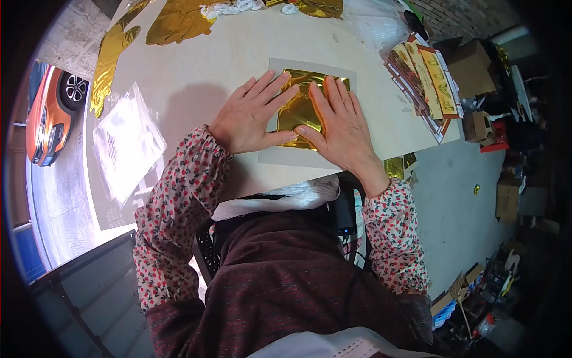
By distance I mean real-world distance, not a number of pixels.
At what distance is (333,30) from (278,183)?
1.109 feet

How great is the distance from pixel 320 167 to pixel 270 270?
0.187m

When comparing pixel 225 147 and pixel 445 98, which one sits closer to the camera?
pixel 225 147

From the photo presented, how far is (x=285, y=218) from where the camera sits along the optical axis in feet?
1.482

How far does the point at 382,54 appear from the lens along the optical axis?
0.974ft

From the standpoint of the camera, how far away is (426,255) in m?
1.301

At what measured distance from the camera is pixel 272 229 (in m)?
0.426

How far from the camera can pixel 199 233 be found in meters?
0.449

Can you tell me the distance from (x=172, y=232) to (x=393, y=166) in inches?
36.38

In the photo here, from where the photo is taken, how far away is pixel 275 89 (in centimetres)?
27.4

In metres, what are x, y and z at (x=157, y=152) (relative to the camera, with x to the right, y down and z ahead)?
(-0.242, -0.047, 0.271)

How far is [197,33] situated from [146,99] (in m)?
0.178

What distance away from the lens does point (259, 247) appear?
339mm

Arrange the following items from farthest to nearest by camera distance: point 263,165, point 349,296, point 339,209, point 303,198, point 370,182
point 339,209
point 303,198
point 263,165
point 370,182
point 349,296

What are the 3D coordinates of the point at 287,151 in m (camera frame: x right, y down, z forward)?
(-0.002, -0.043, 0.297)

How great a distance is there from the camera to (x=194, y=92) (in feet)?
0.900

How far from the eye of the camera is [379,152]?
30.7 cm

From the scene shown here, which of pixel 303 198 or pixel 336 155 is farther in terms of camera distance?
pixel 303 198

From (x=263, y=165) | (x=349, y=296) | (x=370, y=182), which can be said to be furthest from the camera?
(x=263, y=165)

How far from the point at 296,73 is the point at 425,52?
34.4cm

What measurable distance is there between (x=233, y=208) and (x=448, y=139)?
0.603 m

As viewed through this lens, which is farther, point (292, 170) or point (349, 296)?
point (292, 170)

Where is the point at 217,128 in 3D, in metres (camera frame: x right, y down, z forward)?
(-0.100, -0.069, 0.235)
